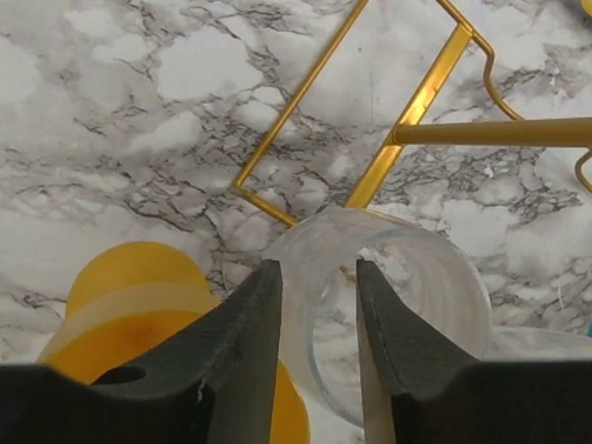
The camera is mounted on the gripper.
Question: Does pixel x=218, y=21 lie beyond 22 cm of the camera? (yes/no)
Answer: Yes

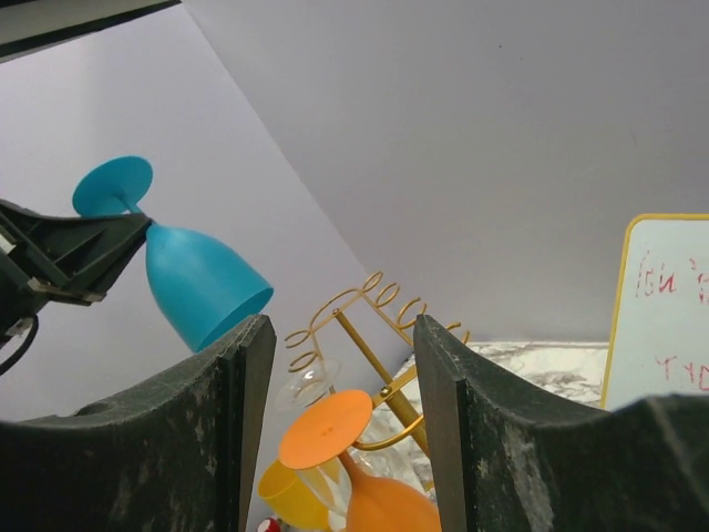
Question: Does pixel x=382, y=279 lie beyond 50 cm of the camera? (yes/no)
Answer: Yes

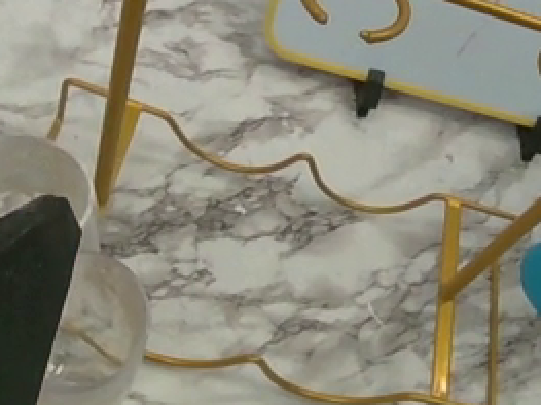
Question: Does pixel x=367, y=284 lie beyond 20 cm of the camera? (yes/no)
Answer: Yes

